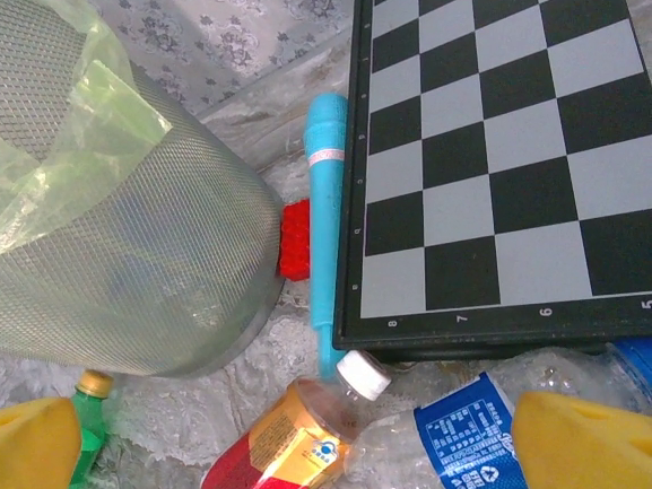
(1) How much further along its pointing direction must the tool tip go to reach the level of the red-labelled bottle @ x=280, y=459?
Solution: Approximately 10.4 centimetres.
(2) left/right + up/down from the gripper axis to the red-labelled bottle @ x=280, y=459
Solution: 0.7 centimetres left, 13.9 centimetres down.
